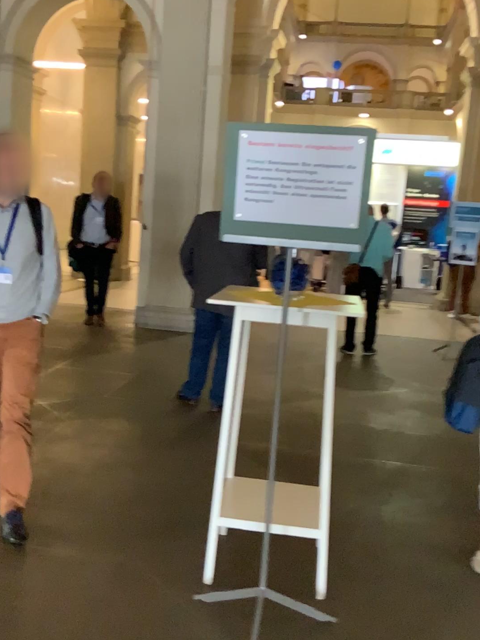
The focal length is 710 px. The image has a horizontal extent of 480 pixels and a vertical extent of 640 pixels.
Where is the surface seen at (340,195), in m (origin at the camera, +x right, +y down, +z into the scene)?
(0.33, -0.41, 2.37)

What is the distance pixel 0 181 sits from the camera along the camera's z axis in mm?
3214

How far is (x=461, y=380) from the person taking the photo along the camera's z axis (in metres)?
3.08

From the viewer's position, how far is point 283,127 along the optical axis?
2361 mm

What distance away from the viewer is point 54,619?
8.49 feet

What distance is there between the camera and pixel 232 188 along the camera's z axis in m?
2.42

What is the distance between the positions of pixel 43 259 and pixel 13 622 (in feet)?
5.30

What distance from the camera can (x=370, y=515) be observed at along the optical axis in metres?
3.71

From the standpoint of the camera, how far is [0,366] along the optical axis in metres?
3.24

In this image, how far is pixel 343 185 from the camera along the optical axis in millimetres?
2359

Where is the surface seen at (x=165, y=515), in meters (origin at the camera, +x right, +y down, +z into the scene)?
(-0.37, 0.96, 3.53)

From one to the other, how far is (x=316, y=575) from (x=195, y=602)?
484 mm

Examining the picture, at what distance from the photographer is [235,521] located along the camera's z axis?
9.31ft

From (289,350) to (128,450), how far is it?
2182 mm

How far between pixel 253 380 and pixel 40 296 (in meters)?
1.33

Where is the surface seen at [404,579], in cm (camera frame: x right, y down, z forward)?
(70, 111, 306)

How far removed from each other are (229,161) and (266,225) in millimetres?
250
